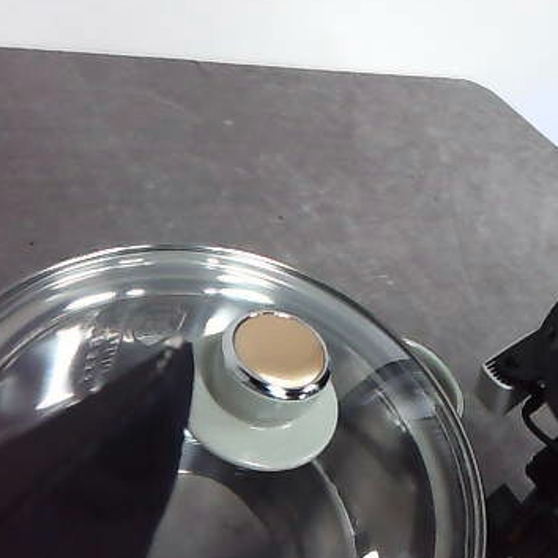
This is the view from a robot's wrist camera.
the knob at (279, 357)–the lid at (44, 357) distance (mm) = 115
width (the knob at (279, 357)) (mm) = 41
depth to the lid at (44, 357) (mm) = 317
